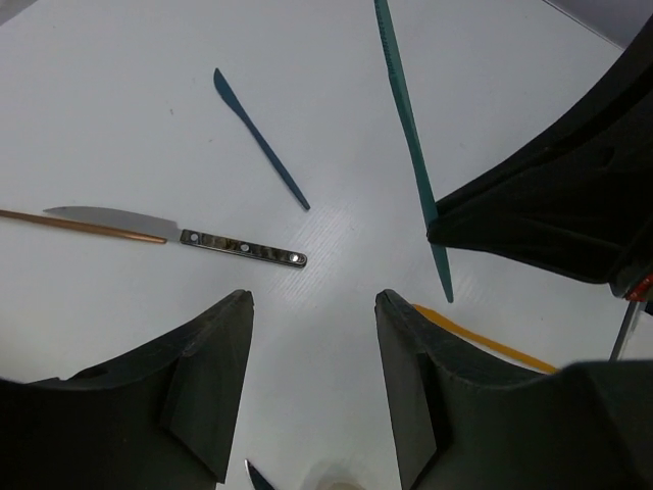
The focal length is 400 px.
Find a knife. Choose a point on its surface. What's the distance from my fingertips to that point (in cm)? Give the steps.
Where the fingertips would meet: at (313, 294), depth ≈ 14.9 cm
Knife: at (161, 229), depth ≈ 36.0 cm
Ahead = object depth - fingertip depth = 36.0 - 14.9 = 21.1 cm
Right of the fingertips ≈ -14.6 cm
Down from the fingertips ≈ -3.6 cm
Total distance = sqrt(ahead^2 + right^2 + down^2) = sqrt(21.1^2 + (-14.6)^2 + (-3.6)^2) = 25.9 cm
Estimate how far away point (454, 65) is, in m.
0.482
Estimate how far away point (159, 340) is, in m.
0.096
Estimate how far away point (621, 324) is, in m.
0.408
